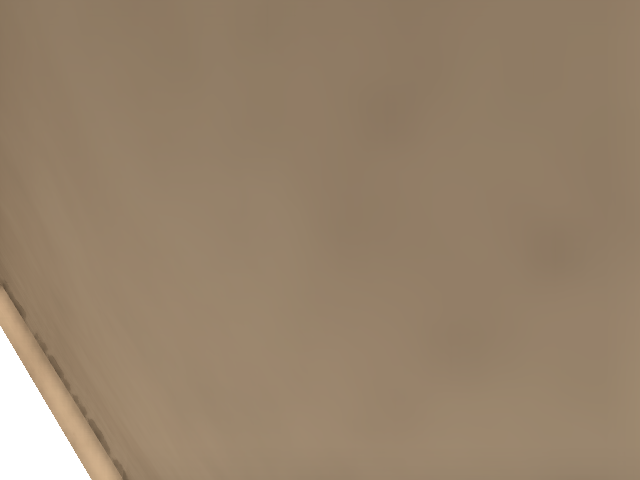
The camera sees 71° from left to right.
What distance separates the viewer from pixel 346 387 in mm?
205

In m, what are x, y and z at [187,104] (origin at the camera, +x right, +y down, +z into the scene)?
(-0.059, -0.060, 0.200)

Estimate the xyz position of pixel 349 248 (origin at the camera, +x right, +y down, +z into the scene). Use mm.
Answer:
(11, 3, 162)

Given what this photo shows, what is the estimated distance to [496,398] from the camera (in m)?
0.14

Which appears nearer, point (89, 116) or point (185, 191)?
point (185, 191)

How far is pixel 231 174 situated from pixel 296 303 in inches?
2.54

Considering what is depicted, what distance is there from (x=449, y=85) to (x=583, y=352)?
2.91 inches

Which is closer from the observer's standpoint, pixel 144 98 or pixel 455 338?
pixel 455 338

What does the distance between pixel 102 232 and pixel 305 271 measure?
0.919 ft

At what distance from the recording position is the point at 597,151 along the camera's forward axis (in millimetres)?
92

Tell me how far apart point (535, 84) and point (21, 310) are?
2.16 meters

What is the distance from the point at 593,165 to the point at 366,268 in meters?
0.08

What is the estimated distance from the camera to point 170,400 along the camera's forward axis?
493 mm

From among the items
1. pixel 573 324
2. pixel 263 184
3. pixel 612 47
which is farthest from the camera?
pixel 263 184

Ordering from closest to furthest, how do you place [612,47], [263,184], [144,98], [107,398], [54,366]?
[612,47] < [263,184] < [144,98] < [107,398] < [54,366]

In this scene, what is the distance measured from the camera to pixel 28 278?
3.460 feet

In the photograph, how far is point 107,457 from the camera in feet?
5.83

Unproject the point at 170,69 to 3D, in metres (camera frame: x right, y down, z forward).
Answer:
(-0.065, -0.075, 0.198)

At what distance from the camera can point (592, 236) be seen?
99 mm

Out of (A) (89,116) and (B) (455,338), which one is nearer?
(B) (455,338)

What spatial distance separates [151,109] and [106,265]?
0.26 m

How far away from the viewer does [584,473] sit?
12.9 centimetres

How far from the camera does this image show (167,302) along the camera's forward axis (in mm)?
347
